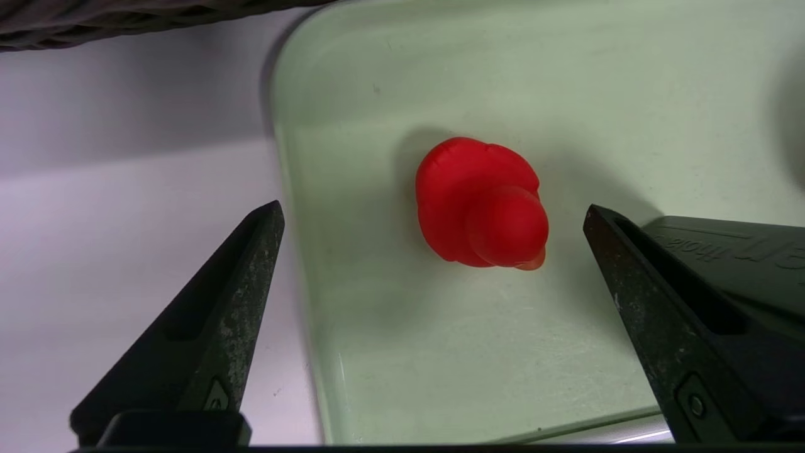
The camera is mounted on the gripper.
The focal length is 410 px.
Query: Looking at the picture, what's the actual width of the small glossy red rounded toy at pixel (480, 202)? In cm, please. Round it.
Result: 4
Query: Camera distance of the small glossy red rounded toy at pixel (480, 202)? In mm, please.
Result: 134
